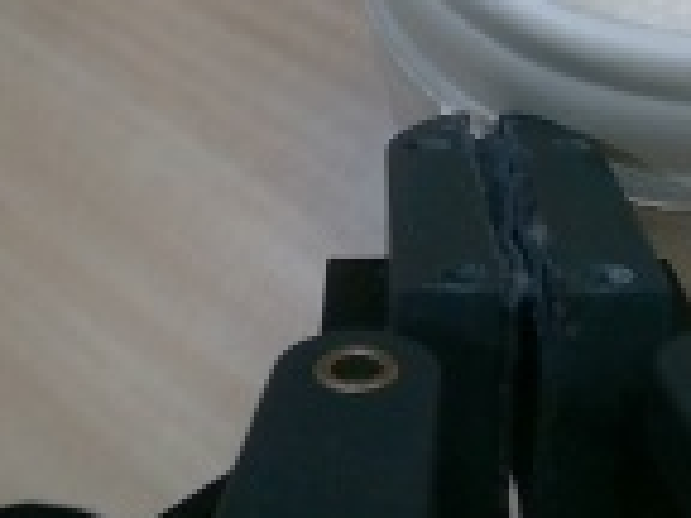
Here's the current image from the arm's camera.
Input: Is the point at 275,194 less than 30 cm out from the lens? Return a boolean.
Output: True
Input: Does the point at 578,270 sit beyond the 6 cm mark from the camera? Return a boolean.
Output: True
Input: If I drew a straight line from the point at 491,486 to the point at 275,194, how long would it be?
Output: 9.1 cm.
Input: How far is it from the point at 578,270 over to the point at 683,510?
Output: 1.9 cm.
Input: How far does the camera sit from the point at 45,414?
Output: 16.1 cm.
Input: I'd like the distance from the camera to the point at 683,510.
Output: 6.8 cm.
